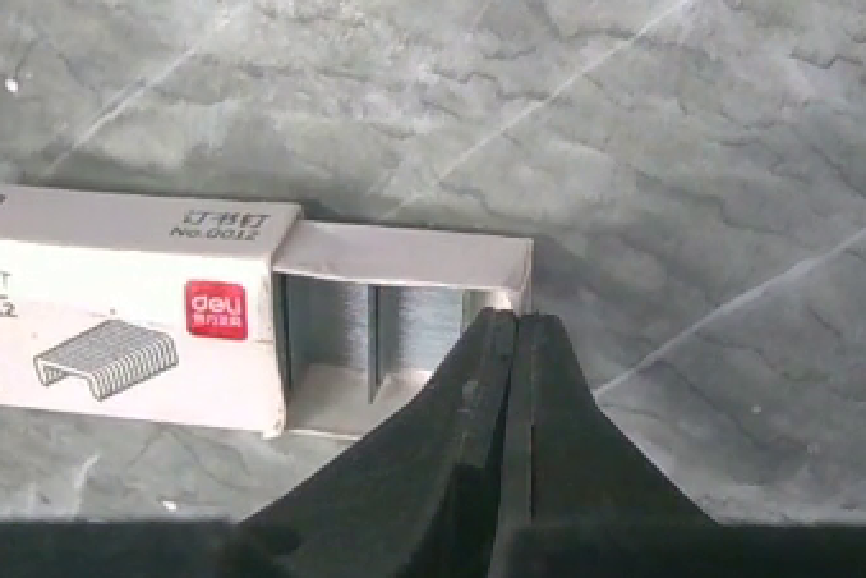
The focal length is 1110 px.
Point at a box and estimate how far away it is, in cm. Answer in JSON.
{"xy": [144, 308], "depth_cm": 15.0}
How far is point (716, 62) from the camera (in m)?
0.144
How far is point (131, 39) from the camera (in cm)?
15.8
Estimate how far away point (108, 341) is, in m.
0.154
